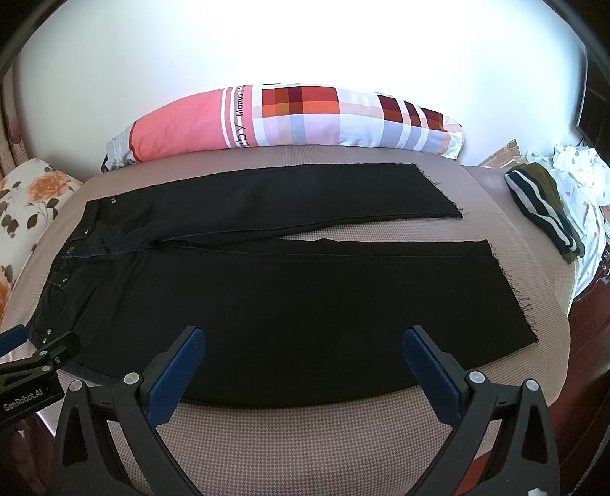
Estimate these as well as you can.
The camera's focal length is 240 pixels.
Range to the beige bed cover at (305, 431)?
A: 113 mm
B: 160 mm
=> B
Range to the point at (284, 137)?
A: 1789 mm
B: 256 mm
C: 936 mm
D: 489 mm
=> D
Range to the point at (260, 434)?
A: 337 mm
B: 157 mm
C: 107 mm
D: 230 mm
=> B
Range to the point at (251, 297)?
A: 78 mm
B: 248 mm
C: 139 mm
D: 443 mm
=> B
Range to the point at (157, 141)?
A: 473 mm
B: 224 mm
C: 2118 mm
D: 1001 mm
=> A
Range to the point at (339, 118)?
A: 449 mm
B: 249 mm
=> A
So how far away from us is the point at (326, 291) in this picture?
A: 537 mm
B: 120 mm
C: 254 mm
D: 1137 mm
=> C
